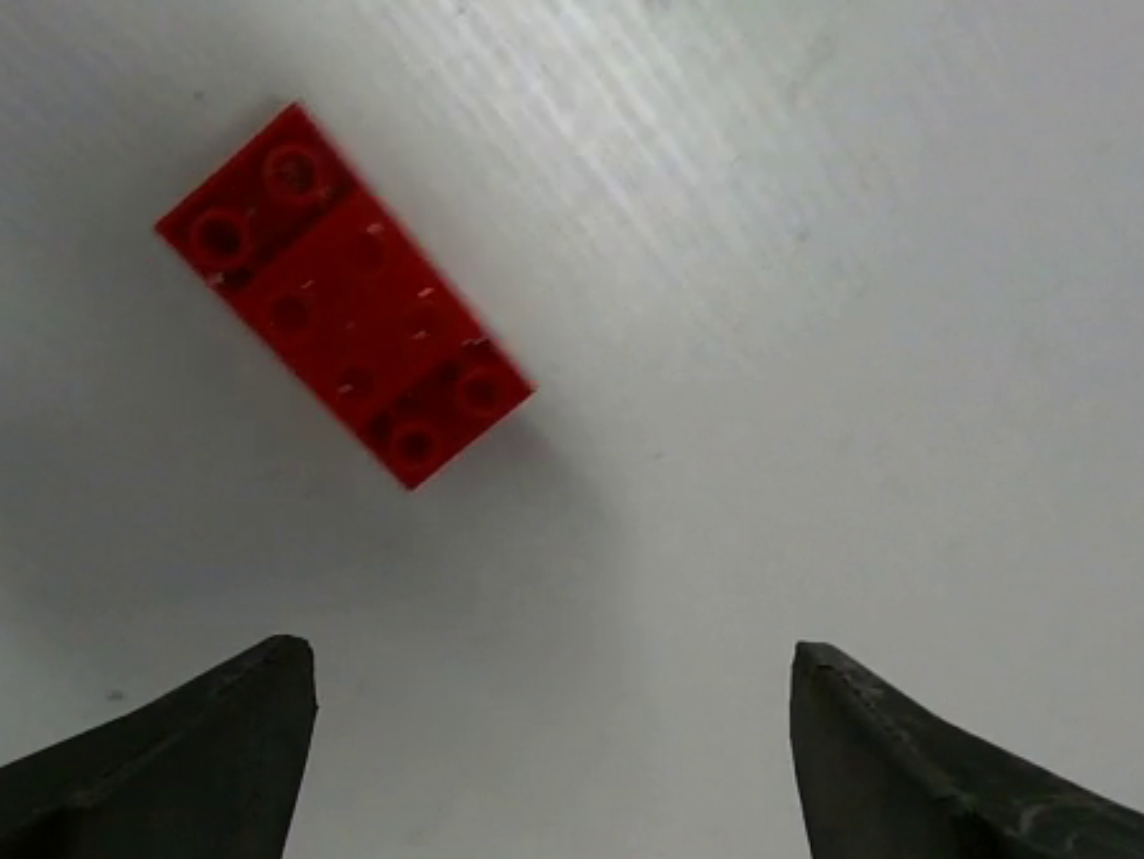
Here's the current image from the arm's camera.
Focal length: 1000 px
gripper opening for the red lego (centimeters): 3.0
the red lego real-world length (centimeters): 6.3
